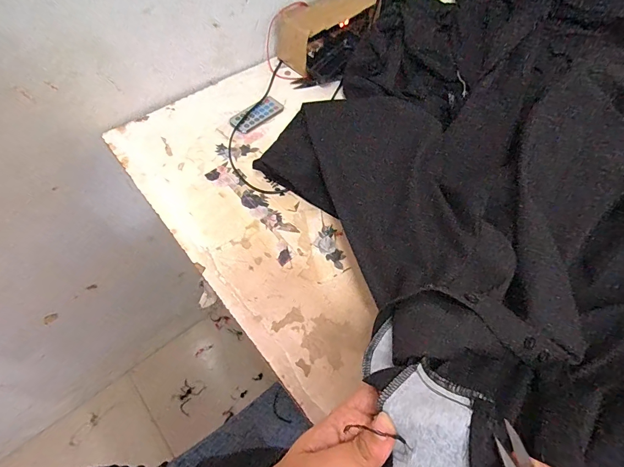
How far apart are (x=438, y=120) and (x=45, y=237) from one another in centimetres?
64.8

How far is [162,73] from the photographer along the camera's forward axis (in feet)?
1.782

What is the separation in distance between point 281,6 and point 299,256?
419 millimetres

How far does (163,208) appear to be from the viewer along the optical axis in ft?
1.571

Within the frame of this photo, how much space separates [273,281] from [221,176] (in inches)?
6.96

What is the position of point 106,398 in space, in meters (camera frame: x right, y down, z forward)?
(-0.591, 0.474, 1.039)

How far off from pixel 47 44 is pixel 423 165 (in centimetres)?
47.3

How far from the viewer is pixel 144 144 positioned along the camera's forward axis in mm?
527

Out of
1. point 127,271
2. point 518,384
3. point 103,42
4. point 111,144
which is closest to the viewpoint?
point 518,384

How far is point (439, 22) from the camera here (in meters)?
0.643

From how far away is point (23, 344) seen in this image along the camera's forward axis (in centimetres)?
73.3

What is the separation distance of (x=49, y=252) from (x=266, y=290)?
439 mm

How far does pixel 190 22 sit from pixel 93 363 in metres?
0.859

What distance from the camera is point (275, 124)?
1.816ft

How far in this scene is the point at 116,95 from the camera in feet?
1.701

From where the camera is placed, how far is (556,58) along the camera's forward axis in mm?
534

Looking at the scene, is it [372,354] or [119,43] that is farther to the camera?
[119,43]

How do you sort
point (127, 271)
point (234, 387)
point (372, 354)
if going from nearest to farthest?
point (372, 354), point (127, 271), point (234, 387)

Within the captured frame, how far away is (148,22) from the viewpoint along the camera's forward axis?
0.485 metres

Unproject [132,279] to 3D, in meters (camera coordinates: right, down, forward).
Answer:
(-0.402, 0.103, 0.810)

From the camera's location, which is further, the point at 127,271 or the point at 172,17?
the point at 127,271

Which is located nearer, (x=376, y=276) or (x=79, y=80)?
(x=376, y=276)

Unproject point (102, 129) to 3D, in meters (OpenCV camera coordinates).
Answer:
(-0.308, -0.152, 0.531)
